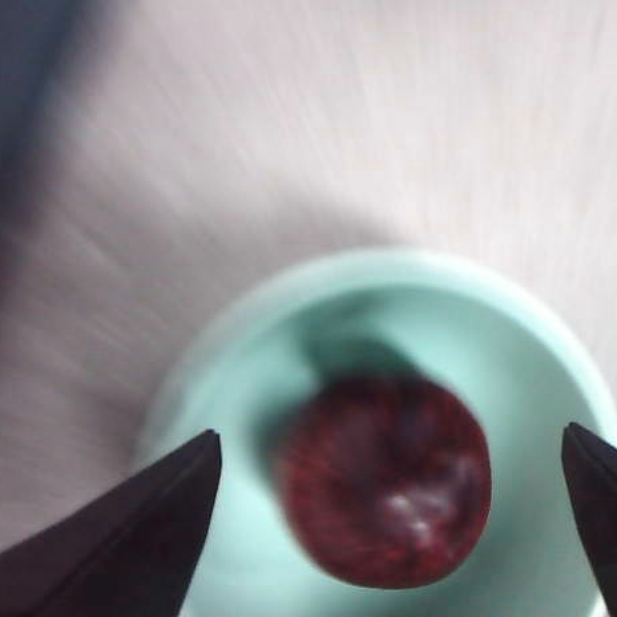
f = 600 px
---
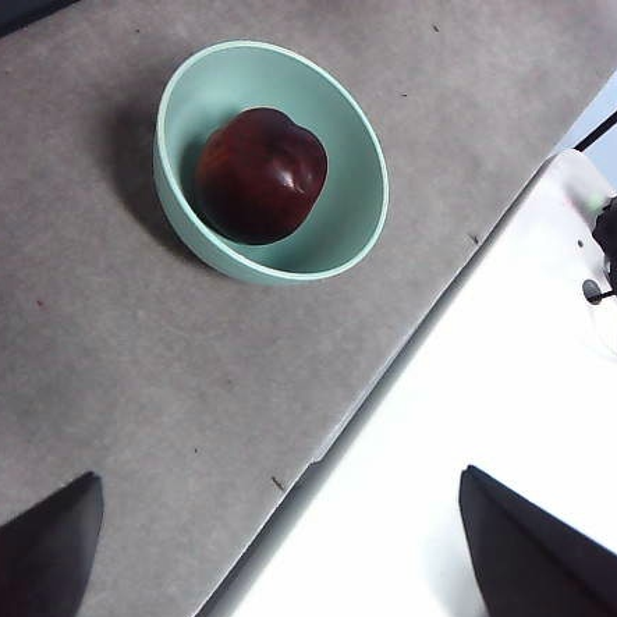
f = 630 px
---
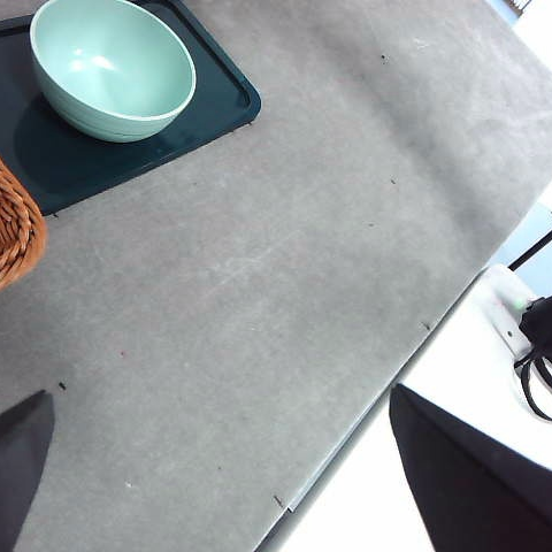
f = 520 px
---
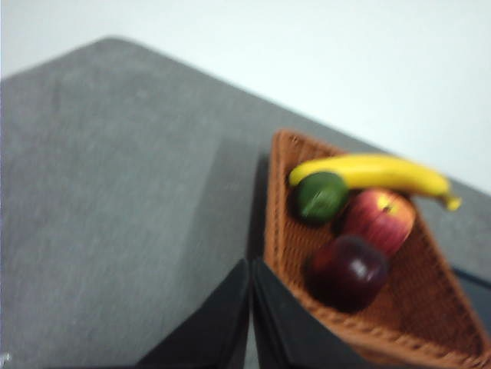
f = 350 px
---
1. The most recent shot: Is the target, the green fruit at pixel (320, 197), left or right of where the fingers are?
right
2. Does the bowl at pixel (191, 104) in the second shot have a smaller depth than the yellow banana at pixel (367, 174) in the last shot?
yes
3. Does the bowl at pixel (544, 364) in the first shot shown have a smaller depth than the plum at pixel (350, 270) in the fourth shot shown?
yes
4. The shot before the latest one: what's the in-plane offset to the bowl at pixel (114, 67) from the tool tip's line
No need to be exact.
9 centimetres to the left and 8 centimetres up
